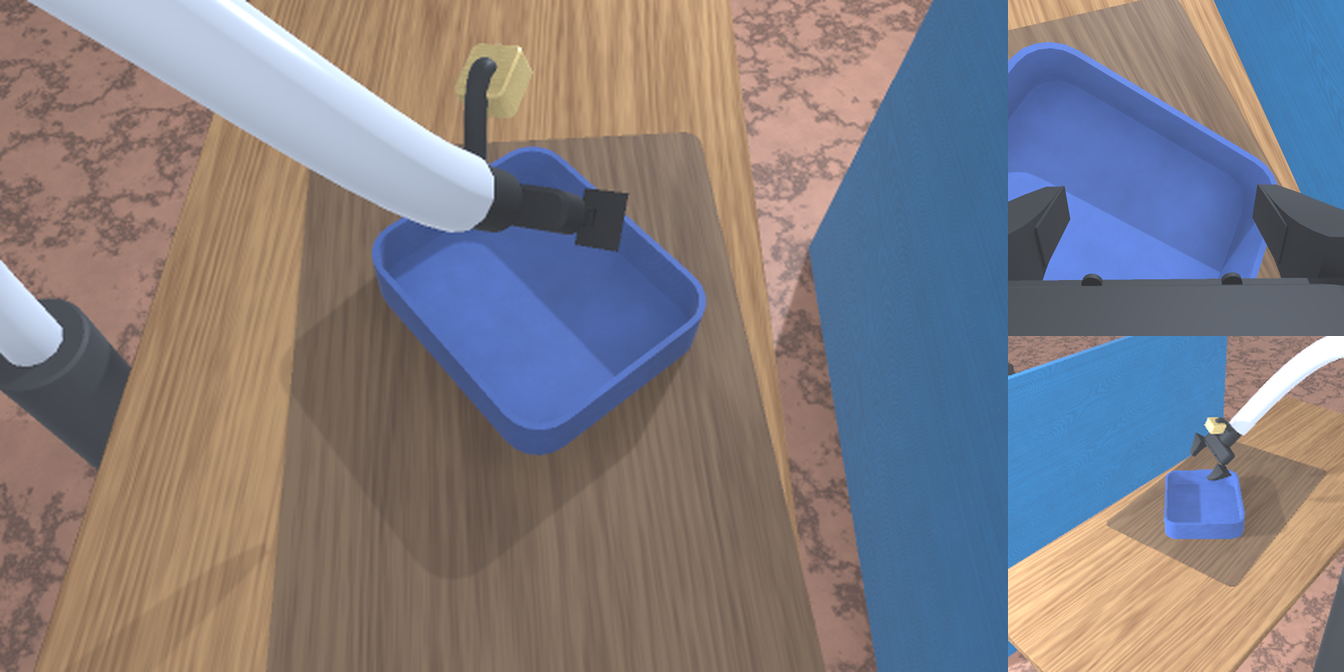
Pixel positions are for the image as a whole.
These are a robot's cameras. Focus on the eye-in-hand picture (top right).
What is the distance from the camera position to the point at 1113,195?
0.781ft

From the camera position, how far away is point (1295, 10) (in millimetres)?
583

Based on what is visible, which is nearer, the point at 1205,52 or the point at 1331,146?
the point at 1205,52

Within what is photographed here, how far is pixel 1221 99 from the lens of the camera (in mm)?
302

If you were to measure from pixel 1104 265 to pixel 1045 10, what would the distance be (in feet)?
0.805

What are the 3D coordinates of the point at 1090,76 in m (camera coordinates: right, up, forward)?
(-0.070, 0.075, 0.225)

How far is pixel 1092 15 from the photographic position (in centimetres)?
27.5

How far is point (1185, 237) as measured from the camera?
250 mm

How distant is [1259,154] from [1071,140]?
19.1 centimetres

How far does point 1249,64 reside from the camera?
2.427ft

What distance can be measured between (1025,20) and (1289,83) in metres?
0.567

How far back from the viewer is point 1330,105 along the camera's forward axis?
22.90 inches

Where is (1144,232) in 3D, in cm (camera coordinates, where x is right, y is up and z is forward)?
(-2.8, -5.6, 23.9)

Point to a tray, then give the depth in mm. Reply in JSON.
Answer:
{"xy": [1110, 169], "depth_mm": 242}

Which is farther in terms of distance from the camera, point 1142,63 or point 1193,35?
point 1193,35

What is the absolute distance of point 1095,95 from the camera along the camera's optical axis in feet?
0.822

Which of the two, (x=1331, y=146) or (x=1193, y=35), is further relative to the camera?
(x=1331, y=146)

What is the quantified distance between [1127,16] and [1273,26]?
0.472m
